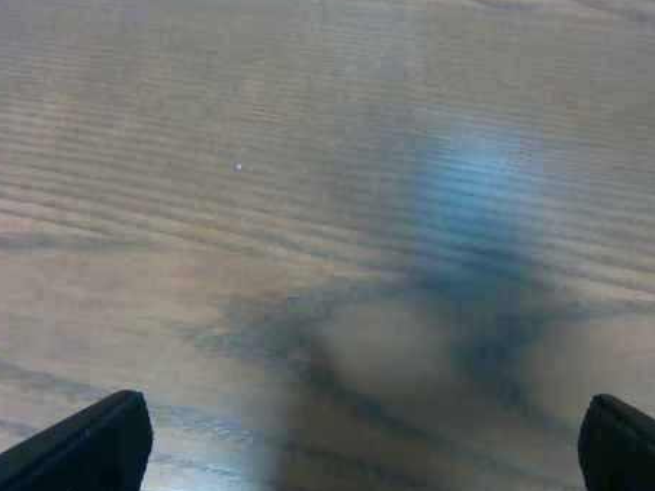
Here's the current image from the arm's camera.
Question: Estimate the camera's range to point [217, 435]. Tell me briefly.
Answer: Point [217, 435] sits about 19.0 cm away.

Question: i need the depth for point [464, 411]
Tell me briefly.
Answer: 18.7 cm or so.

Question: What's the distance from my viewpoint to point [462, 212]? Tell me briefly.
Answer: Around 22.4 cm.

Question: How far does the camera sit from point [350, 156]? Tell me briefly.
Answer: Close to 24.0 cm.

